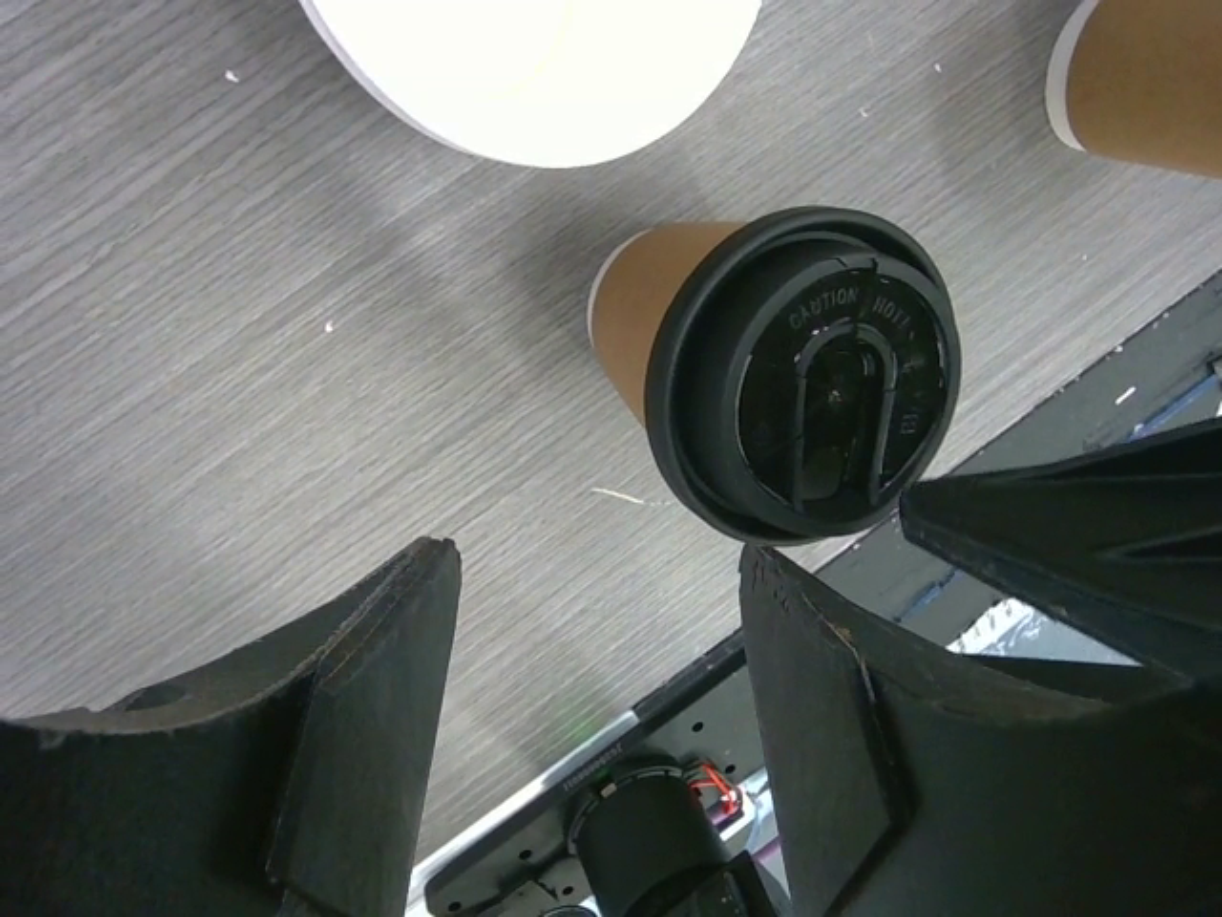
The tan cup located at 1135,71 lies at roughly 0.250 m from the camera.
The black sip lid lies at roughly 0.176 m from the camera.
The estimated width of the black sip lid is 0.081 m.
